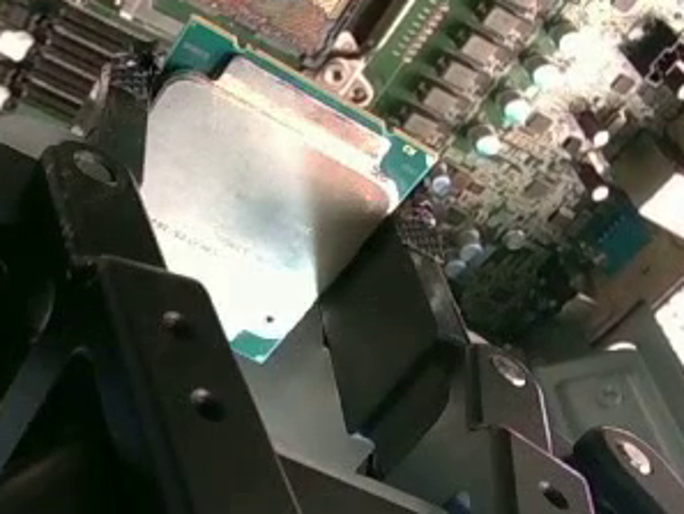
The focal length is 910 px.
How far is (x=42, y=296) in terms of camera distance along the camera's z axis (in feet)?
0.340

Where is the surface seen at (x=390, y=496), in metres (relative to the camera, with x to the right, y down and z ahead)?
(0.005, 0.025, 0.098)

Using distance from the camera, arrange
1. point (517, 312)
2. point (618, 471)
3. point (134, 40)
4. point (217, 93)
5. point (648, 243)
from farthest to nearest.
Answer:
point (517, 312) → point (648, 243) → point (134, 40) → point (217, 93) → point (618, 471)

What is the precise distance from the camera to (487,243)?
34.4 centimetres

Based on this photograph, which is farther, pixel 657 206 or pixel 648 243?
pixel 648 243

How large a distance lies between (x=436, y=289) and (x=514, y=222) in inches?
8.01

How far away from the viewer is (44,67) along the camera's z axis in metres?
0.277

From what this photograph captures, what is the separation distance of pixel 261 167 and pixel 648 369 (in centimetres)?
20.2

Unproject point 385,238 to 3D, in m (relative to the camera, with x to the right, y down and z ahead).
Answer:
(0.007, -0.003, 0.154)

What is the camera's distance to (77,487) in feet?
0.247

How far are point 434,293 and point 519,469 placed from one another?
4.2 centimetres

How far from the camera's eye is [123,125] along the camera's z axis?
0.445ft

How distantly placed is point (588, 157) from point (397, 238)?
0.191m

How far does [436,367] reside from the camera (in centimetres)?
13.3

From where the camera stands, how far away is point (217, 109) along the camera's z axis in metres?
0.147

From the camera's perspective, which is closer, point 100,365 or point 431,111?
point 100,365

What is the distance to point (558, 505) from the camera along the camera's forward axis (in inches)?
4.07

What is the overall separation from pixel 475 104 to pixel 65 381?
0.778 ft

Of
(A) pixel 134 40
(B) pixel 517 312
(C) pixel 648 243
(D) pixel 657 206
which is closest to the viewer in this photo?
(A) pixel 134 40

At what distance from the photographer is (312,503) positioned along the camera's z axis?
0.089m

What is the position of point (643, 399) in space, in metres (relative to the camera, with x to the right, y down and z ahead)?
(0.091, 0.044, 0.299)

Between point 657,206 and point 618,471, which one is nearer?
point 618,471

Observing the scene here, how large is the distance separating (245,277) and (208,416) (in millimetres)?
77
